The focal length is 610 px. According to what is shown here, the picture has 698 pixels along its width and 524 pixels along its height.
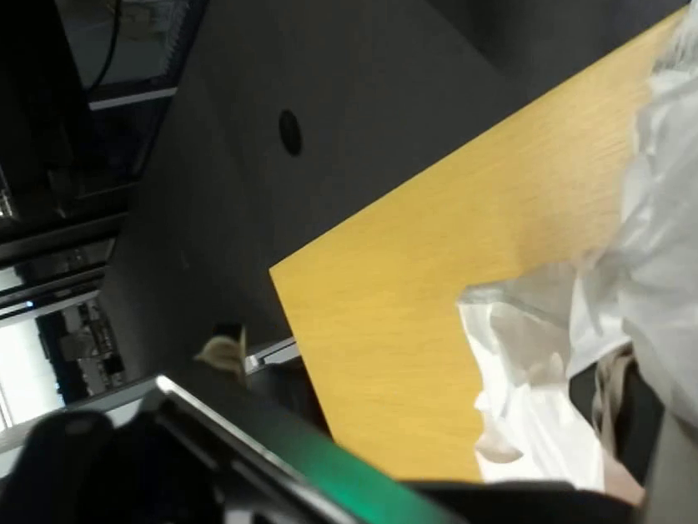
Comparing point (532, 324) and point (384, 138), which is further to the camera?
point (384, 138)

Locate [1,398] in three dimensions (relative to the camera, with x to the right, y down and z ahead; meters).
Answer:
(-3.641, 1.431, 6.124)

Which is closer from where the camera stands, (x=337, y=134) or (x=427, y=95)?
(x=427, y=95)

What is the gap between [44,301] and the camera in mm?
7024

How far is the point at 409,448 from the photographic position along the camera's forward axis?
0.630 meters

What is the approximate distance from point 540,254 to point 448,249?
0.290 ft

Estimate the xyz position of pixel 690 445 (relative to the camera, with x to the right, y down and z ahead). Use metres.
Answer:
(0.054, 0.029, 0.103)

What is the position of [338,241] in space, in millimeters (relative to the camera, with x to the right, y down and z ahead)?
(-12, -21, 620)

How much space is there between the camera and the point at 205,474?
0.329 ft

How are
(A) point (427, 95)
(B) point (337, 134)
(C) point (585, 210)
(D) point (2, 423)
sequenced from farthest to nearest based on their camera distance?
(D) point (2, 423), (B) point (337, 134), (A) point (427, 95), (C) point (585, 210)

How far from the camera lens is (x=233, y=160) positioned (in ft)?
11.439

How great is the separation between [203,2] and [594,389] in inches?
139.76

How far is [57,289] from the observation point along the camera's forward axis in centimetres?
714.7

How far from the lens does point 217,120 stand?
138.26 inches

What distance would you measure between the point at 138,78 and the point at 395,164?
8.123ft

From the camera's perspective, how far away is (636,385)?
13.9 cm

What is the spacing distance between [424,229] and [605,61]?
7.86 inches

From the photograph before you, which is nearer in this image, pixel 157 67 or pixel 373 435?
pixel 373 435

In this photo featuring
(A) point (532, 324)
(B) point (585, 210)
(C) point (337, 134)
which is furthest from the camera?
(C) point (337, 134)

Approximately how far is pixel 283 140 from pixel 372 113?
773mm

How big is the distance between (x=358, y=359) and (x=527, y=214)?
317mm

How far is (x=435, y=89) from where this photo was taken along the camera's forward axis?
1.910m

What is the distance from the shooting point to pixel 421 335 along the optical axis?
1.780 ft
